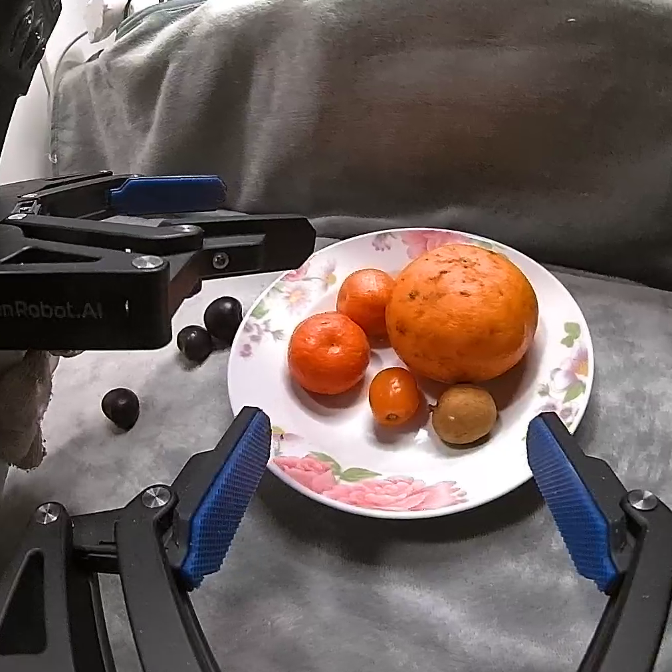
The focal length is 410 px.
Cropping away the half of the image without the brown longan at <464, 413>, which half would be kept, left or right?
right
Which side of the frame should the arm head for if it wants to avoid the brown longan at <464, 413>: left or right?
left
